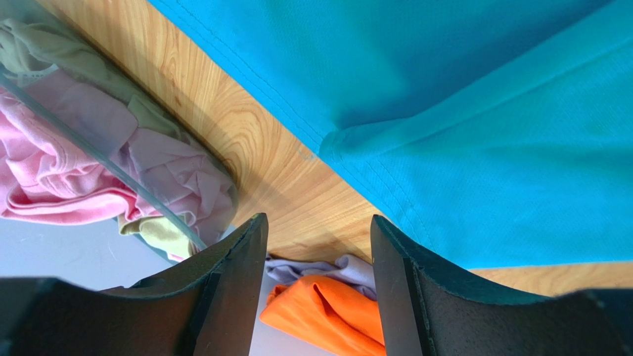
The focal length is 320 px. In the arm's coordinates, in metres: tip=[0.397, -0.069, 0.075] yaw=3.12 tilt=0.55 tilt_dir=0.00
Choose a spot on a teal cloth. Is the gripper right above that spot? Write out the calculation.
Teal cloth: at (475, 68)
Spot straight below the gripper: (377, 143)
Gap right in the image ~ 0.034 m
Gap up in the image ~ 0.060 m
Image right, in the arm's axes = (cos(yaw), sin(yaw)) = (cos(3.12), sin(3.12)) = (-1.000, 0.022)
Image up, in the arm's axes = (-sin(yaw), cos(yaw)) = (-0.022, -1.000)
Move = gap right * image right + gap up * image up = 0.034 * (-1.000, 0.022) + 0.060 * (-0.022, -1.000) = (-0.035, -0.059) m
Target = tip + move = (0.397, -0.069) + (-0.035, -0.059) = (0.362, -0.128) m
Distance to move = sqrt((-0.035)**2 + (-0.059)**2) = 0.069 m
Lined up (within 0.02 m)? 0.069 >= 0.02, so no
